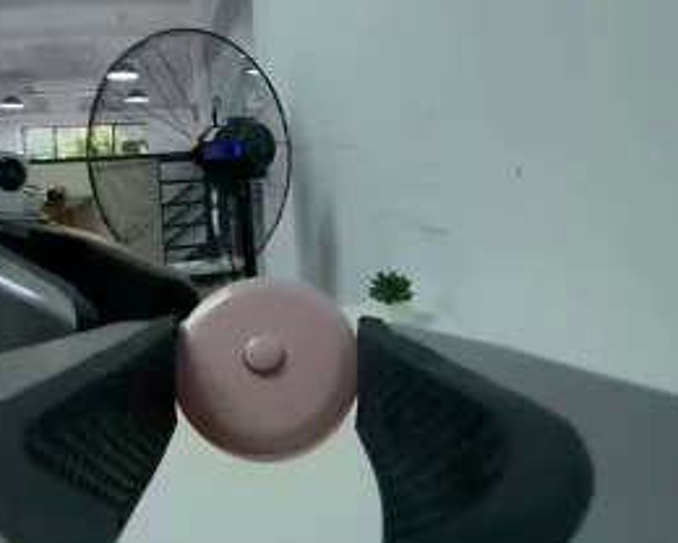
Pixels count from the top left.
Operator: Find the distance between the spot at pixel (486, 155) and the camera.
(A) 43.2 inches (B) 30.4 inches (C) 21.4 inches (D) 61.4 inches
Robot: C
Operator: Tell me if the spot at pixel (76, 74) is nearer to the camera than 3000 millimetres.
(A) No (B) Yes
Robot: A
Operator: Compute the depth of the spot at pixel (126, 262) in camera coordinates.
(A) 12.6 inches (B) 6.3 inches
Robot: B
